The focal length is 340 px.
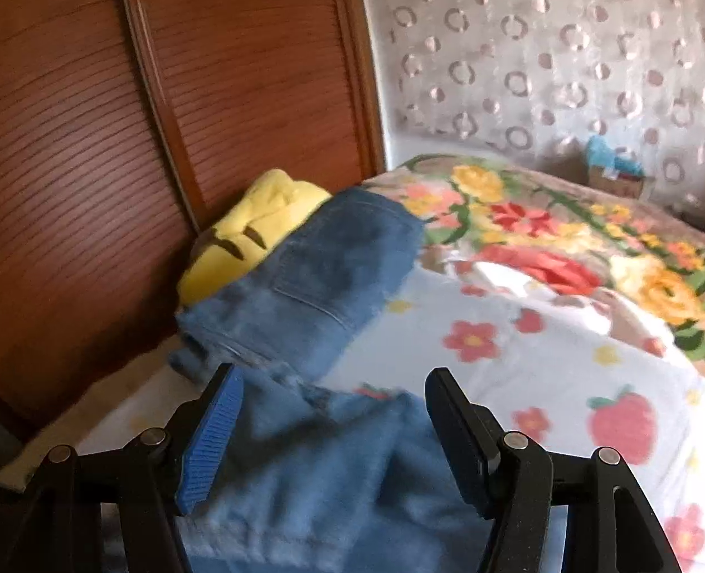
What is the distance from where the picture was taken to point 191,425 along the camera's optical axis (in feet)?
0.251

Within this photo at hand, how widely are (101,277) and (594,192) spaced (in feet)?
5.088

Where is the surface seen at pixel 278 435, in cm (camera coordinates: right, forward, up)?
(-4.2, 18.3, -8.7)

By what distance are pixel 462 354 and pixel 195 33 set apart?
2.714 ft

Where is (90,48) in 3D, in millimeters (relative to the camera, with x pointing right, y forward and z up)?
(-530, 414, 490)

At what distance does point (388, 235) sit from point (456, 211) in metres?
0.730

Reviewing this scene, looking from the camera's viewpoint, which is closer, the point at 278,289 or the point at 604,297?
the point at 278,289

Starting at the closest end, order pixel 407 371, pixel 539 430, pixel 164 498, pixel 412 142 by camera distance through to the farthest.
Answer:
1. pixel 164 498
2. pixel 539 430
3. pixel 407 371
4. pixel 412 142

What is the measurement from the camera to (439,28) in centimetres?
145.6

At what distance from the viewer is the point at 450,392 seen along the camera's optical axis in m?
0.098

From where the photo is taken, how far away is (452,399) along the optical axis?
0.095 metres

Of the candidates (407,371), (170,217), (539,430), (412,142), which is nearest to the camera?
(539,430)

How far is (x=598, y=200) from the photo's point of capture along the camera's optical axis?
3.145 ft

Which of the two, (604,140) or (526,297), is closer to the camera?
(526,297)

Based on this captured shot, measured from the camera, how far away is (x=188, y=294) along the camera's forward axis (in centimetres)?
60.2

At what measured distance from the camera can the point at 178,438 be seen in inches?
2.78

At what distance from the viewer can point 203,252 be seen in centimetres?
59.1

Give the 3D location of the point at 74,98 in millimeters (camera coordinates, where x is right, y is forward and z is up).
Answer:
(-556, 442, 380)

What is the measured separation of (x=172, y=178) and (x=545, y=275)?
0.924m

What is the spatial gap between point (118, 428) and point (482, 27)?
2.064 meters

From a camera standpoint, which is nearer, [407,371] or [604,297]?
[407,371]

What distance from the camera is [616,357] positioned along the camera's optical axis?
0.861 feet

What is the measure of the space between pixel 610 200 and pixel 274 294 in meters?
1.224
